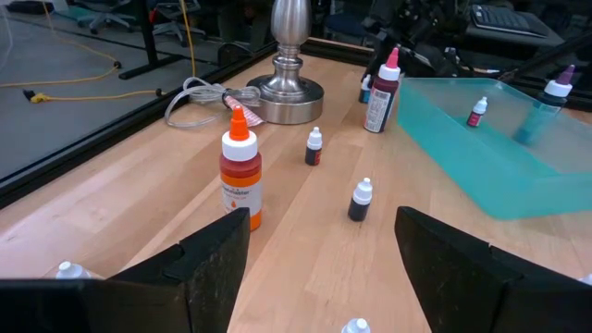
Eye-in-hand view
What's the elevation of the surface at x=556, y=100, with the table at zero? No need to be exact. 3 inches
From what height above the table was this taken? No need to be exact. 9 inches
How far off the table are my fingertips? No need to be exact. 6 inches
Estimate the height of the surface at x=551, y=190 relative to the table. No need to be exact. 2 inches
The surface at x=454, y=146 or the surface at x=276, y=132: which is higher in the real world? The surface at x=454, y=146
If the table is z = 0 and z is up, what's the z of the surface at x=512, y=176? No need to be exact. 2 inches
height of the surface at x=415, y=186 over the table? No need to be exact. 0 inches
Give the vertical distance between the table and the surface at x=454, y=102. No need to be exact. 1 inch
